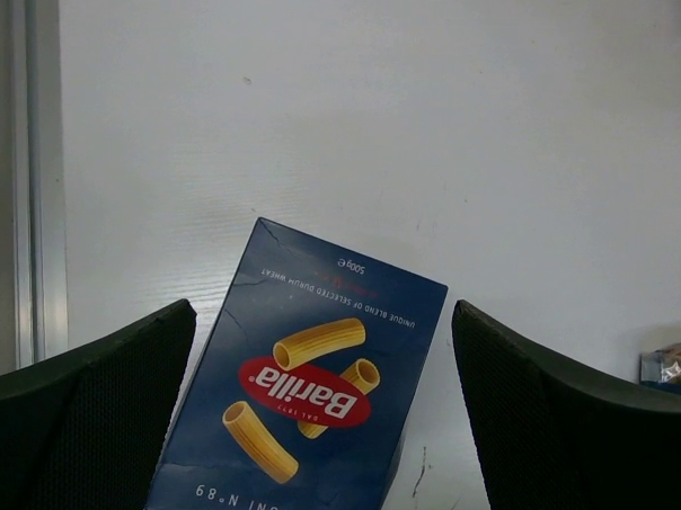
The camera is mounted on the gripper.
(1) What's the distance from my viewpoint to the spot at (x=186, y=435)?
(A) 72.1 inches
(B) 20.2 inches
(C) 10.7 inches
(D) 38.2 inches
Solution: (C)
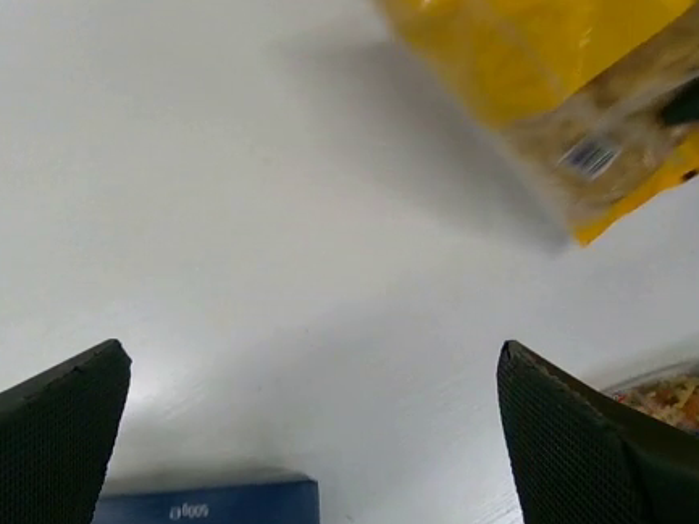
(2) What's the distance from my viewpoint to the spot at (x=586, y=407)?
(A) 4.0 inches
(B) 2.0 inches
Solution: (A)
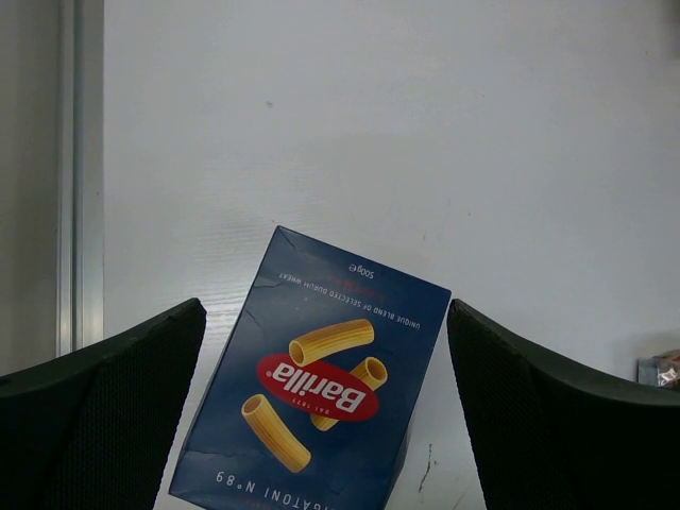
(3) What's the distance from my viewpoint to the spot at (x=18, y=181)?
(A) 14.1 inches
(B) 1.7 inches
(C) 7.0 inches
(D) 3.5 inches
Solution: (A)
